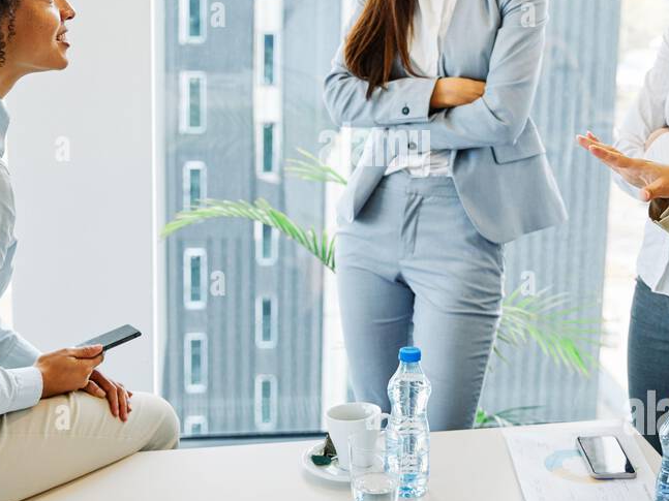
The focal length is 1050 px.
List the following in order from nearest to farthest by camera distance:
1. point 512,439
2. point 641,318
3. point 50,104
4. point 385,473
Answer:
point 385,473 < point 512,439 < point 641,318 < point 50,104

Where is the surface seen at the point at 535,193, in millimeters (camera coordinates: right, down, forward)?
(506, -144, 2627)

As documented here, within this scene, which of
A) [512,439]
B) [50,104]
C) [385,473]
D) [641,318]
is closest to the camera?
[385,473]

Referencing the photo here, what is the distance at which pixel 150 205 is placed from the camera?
3.30m

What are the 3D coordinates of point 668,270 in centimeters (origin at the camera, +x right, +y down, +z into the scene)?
(73, 4, 226)

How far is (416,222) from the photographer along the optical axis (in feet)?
8.45

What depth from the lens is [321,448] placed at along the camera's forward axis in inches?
71.5

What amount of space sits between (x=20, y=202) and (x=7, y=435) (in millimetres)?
1637

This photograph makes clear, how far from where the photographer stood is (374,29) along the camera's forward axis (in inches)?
103

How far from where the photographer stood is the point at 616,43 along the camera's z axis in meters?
3.53

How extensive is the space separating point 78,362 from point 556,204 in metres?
1.31

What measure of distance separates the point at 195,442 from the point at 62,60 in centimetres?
197

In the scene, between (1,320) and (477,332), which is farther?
(477,332)

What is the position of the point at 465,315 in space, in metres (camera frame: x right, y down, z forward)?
(0.32, 0.16, 2.57)

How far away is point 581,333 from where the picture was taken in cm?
373

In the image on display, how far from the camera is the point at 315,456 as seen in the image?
1.80 metres

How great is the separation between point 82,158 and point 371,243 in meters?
1.08

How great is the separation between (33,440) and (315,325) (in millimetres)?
1984

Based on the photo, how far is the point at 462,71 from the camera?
8.51ft

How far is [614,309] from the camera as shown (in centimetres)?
374

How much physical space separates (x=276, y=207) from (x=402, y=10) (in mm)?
1113

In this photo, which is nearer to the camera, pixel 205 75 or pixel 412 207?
pixel 412 207

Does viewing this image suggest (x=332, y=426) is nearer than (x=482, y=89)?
Yes
